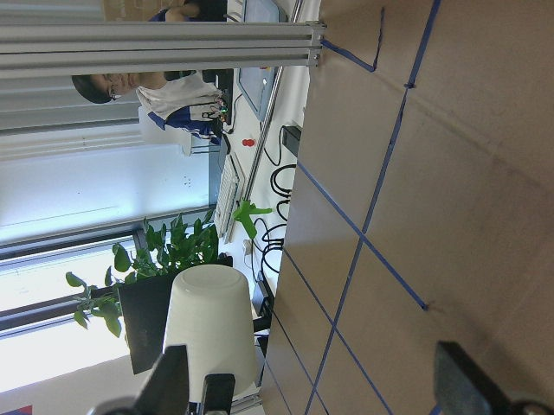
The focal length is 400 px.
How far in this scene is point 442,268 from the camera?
1.672 ft

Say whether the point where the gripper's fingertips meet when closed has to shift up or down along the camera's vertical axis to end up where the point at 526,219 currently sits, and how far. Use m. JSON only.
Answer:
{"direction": "up", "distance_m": 0.046}

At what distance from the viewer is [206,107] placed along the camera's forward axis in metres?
1.656

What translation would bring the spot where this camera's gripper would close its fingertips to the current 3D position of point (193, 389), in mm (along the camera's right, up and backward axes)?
(-76, -80, -143)

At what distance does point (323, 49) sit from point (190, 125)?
1.122m

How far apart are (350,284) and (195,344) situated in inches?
17.87

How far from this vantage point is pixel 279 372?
1162mm

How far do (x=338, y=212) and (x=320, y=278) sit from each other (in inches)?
6.94

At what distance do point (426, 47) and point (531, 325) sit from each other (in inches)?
12.86

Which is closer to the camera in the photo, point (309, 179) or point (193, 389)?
point (193, 389)

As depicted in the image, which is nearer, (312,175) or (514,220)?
(514,220)

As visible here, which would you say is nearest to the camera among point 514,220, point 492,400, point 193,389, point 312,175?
point 492,400

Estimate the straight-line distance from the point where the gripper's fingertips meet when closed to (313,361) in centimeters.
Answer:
82.9

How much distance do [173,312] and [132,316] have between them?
0.871 meters

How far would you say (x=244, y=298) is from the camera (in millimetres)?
341

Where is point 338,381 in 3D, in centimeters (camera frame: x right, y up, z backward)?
(12.3, -36.1, -83.3)

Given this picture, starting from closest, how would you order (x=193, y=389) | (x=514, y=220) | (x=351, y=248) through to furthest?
(x=193, y=389) < (x=514, y=220) < (x=351, y=248)

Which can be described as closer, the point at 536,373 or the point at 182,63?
the point at 536,373

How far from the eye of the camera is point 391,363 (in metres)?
0.650

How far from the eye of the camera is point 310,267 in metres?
0.856

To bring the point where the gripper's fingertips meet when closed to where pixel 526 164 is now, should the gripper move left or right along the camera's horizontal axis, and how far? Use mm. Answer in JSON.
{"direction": "right", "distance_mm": 227}

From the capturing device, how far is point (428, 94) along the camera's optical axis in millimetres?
480

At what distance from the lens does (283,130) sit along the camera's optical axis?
0.967 metres

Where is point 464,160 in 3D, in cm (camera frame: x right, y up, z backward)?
(20.8, 5.3, -45.2)

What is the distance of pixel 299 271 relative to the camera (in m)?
0.912

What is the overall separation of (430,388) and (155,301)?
770 millimetres

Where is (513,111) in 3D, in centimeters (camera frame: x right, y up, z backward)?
(22.8, 9.3, -38.9)
